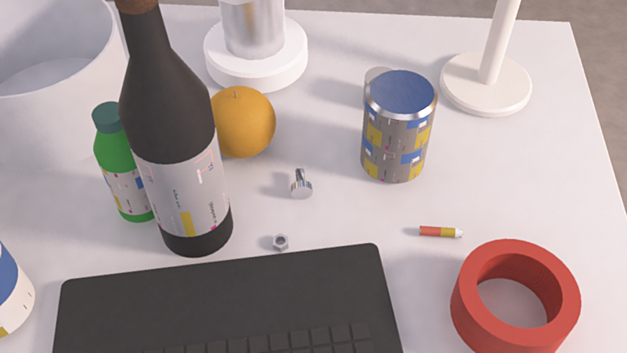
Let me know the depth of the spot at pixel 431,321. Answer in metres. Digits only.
0.585
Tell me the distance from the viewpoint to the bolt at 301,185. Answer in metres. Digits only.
0.659
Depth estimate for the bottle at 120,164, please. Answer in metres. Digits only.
0.582
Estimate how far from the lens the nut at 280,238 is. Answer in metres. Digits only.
0.639
